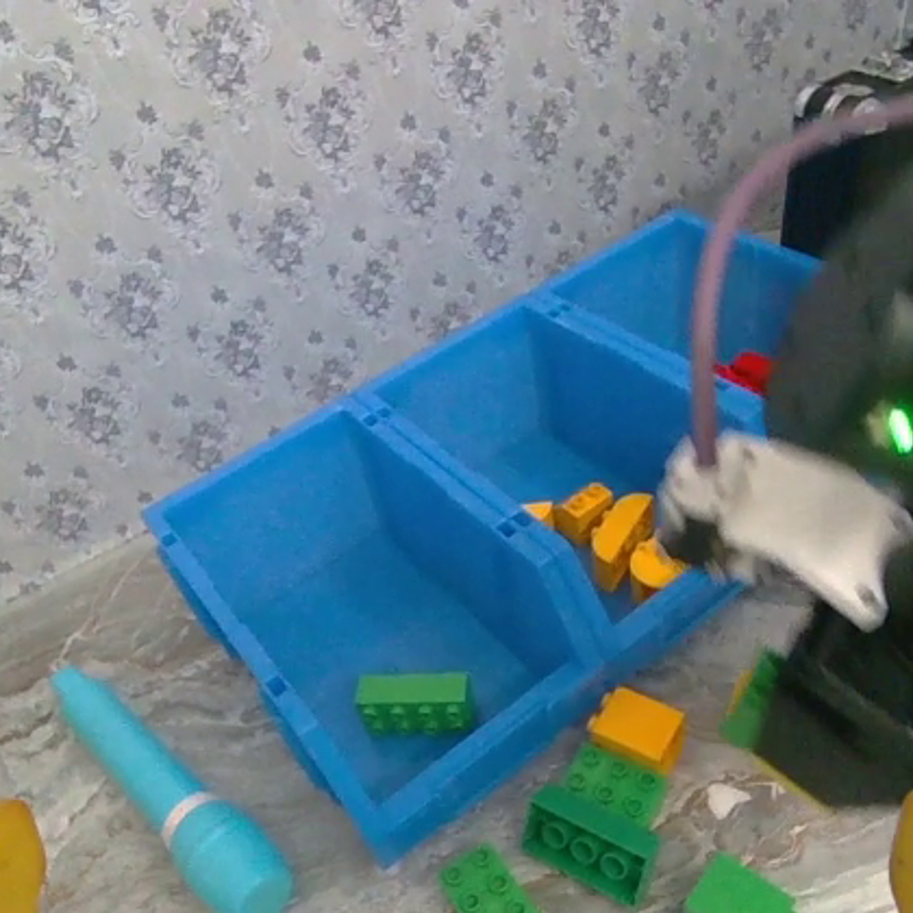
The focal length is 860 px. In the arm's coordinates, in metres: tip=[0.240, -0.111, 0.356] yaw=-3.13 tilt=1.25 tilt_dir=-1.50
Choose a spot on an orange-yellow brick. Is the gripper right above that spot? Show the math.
Orange-yellow brick: at (635, 724)
Going straight down, the gripper lands: below the picture
Error right in the picture ≈ 0.038 m
Error up in the picture ≈ 0.207 m
Picture right, in the arm's axes = (cos(yaw), sin(yaw)) = (cos(-3.13), sin(-3.13)) = (-1.000, -0.012)
Picture up, in the arm's axes = (-sin(yaw), cos(yaw)) = (0.012, -1.000)
Move = error right · picture right + error up · picture up = 0.038 · (-1.000, -0.012) + 0.207 · (0.012, -1.000) = (-0.036, -0.207) m
Goal = tip + move = (0.240, -0.111) + (-0.036, -0.207) = (0.204, -0.318) m
Length of the move = √((-0.036)² + (-0.207)²) = 0.210 m
Lined up (within 0.02 m)? 0.210 ≥ 0.02, so no
